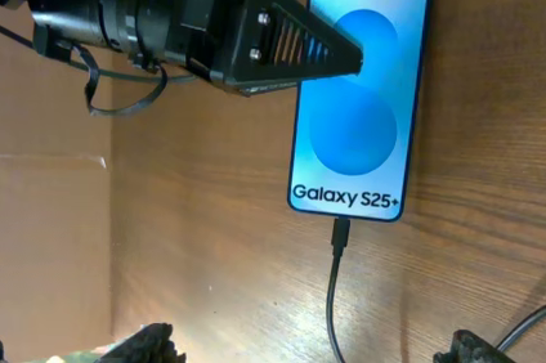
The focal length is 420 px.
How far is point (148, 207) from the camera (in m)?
0.693
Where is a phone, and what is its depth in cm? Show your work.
Pixel: (370, 0)
Endpoints: (302, 83), (416, 96)
Size in the image = √((416 - 302)² + (96 - 83)²) = 115 px
Physical size ≈ 7.3 cm
Depth = focal length × physical size / size in the image = 420 × 7.3 / 115 = 26.7 cm
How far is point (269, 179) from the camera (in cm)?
40.8
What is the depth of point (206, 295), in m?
0.526
